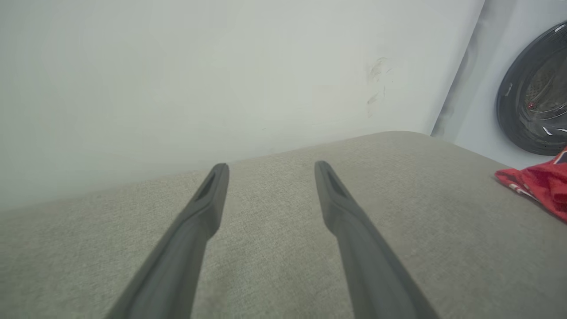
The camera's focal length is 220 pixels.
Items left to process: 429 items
I want the one farther from the camera, the point at (504,184) or the point at (108,257). point at (504,184)
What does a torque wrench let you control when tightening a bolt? It lets you control how much turning force is applied to the bolt.
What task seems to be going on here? The gripper seems to be handling laundry, perhaps loading or unloading a machine.
What's the as-the-crow-flies distance from the point at (108,257) to the white wall near (177,89)? In mm, please. Number only. 306
Depth of the point at (309,226) from the viewer? In mm, please. Number only. 204
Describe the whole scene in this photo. Two dark grey gripper fingers reach over a plain grey surface with a white wall behind it. At the right edge there is a red cloth with some white on it, below a round dark-rimmed door that looks like the front of a washing machine or dryer.
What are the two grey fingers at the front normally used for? They are normally used for gripping and picking up objects.
What distance is the white wall near (177,89) from the camera at? In mm, please. Number only. 392
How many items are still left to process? There are 429 items left to process.
